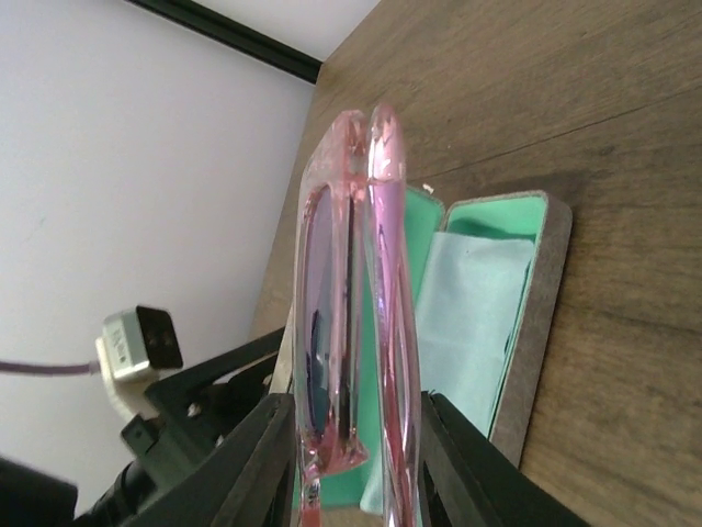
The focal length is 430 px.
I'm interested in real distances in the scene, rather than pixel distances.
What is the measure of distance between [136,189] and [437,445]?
24.96 inches

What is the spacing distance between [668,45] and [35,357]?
27.83 inches

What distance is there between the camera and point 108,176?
0.592m

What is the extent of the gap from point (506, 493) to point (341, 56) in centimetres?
58.6

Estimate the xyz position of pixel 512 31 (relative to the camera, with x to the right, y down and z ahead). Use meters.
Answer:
(0.093, -0.131, 0.239)

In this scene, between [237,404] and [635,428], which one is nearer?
[635,428]

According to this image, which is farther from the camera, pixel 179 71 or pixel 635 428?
pixel 179 71

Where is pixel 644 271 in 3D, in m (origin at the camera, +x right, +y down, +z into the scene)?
(0.098, 0.003, 0.141)

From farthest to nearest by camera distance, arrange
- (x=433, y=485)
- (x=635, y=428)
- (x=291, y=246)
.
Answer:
(x=291, y=246), (x=635, y=428), (x=433, y=485)

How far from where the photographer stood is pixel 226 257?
65.9 cm

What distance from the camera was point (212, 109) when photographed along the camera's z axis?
642mm

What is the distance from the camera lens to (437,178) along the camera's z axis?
0.271 meters

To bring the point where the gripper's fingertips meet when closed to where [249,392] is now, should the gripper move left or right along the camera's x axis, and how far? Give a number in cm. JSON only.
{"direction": "left", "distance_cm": 5.3}

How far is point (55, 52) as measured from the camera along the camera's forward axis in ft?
1.842

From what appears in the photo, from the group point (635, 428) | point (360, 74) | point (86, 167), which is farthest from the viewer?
point (86, 167)

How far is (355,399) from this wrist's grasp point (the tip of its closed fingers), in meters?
0.007

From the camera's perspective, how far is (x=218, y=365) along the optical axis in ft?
0.716

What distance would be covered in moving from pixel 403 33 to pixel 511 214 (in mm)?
275

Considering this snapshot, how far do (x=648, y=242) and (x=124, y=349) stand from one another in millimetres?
264

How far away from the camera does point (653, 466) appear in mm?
125

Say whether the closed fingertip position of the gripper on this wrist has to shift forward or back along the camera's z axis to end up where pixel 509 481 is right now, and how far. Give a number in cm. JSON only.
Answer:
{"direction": "back", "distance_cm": 3.7}

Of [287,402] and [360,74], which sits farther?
[360,74]

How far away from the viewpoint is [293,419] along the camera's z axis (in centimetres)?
9.3

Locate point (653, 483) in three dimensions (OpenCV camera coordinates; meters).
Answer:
(0.089, 0.064, 0.124)

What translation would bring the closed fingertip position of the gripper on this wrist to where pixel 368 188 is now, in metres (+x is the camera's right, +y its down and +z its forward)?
(0.003, -0.052, 0.007)

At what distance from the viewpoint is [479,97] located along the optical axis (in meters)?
0.252

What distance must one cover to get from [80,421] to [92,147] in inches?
14.95
